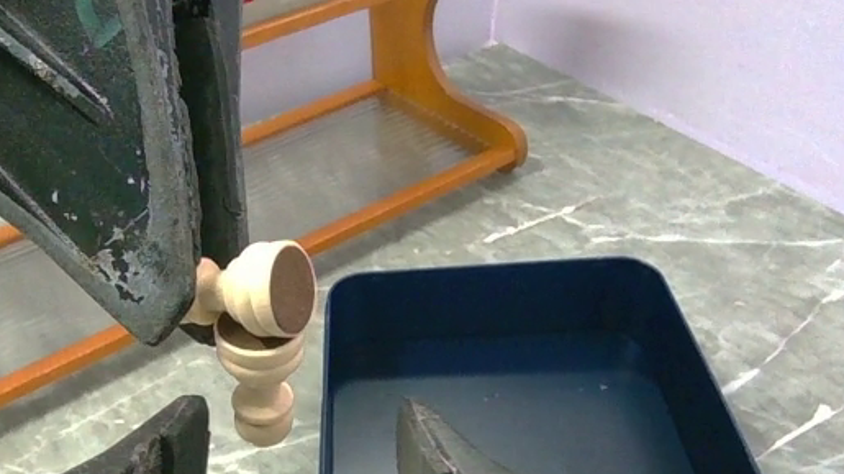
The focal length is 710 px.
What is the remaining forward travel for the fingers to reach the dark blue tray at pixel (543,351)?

18.3 cm along the approach axis.

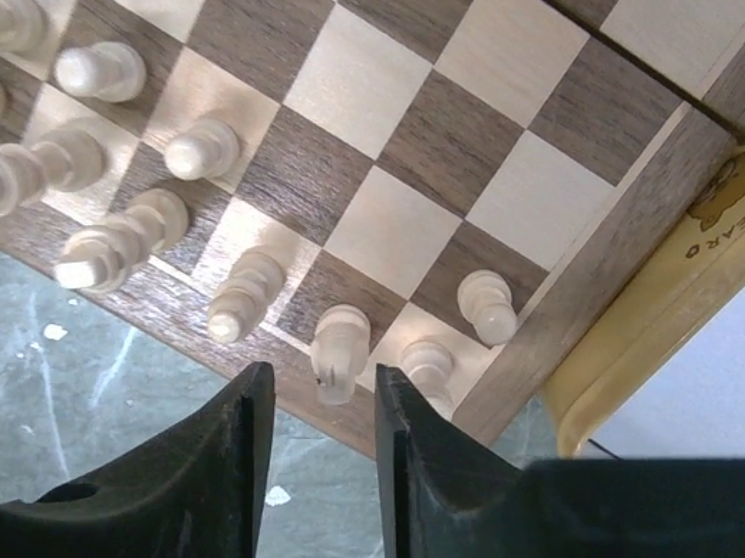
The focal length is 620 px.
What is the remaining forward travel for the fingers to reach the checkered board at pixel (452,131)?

6.6 cm along the approach axis.

